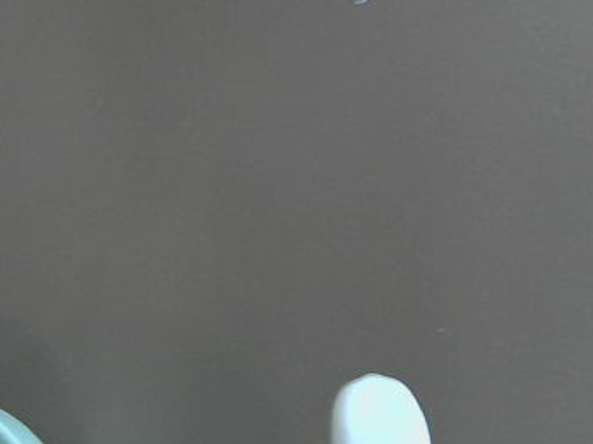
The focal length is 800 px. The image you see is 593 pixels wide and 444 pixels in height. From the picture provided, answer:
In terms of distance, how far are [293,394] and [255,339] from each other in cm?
2.7

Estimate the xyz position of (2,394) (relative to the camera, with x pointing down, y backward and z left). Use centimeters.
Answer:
(7.4, -35.3, 12.7)

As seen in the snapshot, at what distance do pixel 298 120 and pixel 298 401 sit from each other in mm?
118

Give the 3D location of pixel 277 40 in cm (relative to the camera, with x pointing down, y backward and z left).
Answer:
(-8.1, -35.0, 0.8)

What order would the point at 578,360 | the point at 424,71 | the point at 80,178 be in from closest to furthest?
1. the point at 578,360
2. the point at 424,71
3. the point at 80,178

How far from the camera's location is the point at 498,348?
0.319 metres

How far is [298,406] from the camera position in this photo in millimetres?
330

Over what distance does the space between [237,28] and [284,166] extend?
0.221 feet

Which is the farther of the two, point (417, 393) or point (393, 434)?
point (417, 393)

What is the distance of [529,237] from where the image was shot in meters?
0.322

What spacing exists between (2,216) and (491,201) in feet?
0.708

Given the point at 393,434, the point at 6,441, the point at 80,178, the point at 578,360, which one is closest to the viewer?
the point at 393,434

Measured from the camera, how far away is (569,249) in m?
0.319

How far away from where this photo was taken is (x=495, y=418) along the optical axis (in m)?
0.316

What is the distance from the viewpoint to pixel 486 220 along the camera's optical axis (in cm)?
32.6

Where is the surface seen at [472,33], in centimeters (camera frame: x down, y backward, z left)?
(-8.0, -33.5, -7.5)

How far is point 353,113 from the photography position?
341mm

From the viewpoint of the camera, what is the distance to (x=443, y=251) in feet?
1.074

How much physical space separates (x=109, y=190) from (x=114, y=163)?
0.041ft

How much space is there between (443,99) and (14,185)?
0.195 m

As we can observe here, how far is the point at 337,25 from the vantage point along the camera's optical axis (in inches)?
13.64

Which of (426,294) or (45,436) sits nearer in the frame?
(426,294)
